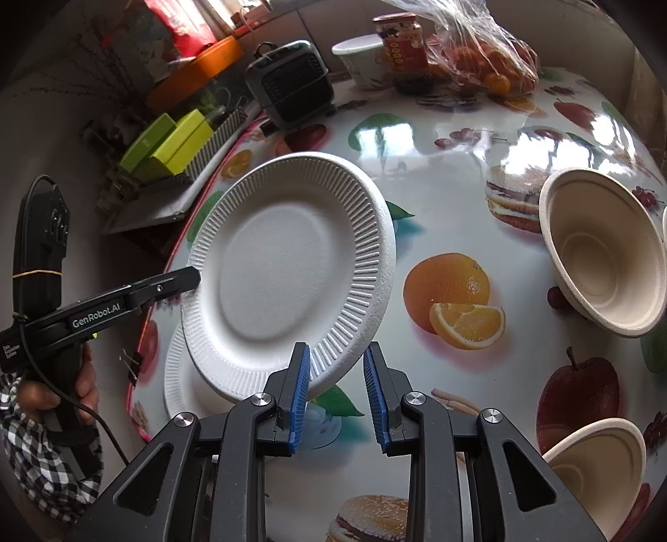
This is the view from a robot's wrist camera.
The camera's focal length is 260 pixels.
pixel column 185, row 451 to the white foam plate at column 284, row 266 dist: 4.9 inches
